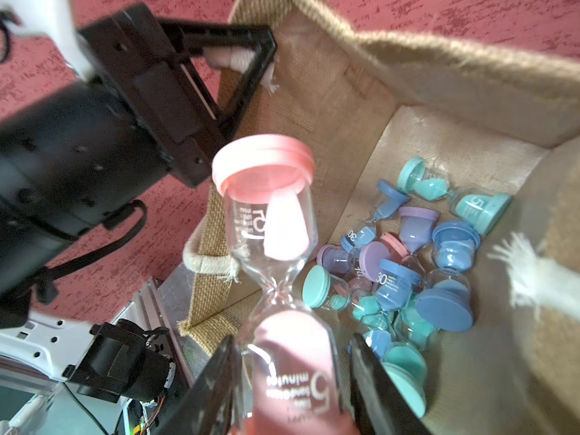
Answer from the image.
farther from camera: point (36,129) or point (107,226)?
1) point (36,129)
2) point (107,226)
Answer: 2
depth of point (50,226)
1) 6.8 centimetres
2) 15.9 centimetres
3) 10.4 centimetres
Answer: 3
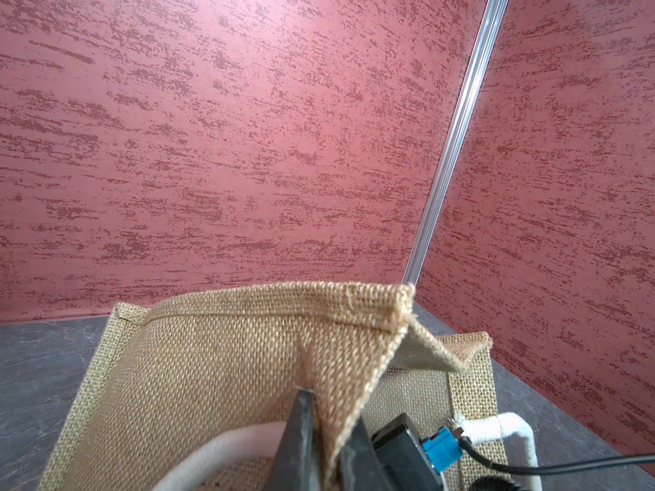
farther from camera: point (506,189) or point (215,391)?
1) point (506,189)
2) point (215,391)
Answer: 1
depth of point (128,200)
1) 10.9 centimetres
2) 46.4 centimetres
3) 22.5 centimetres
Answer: 2
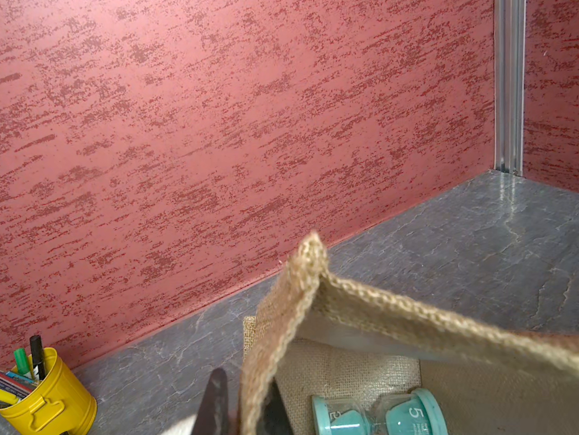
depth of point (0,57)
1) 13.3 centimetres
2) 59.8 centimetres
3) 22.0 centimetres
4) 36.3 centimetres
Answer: 4
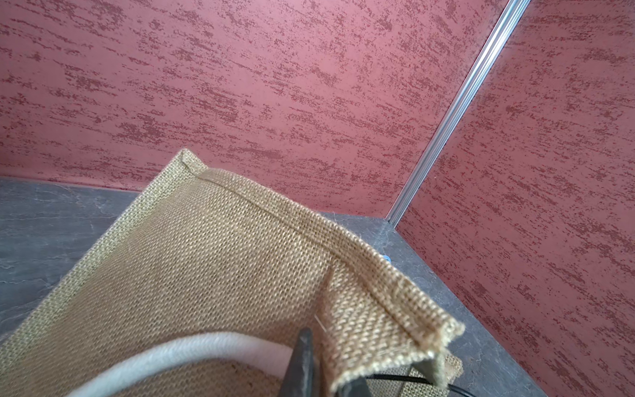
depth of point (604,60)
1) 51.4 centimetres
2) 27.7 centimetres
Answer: 1
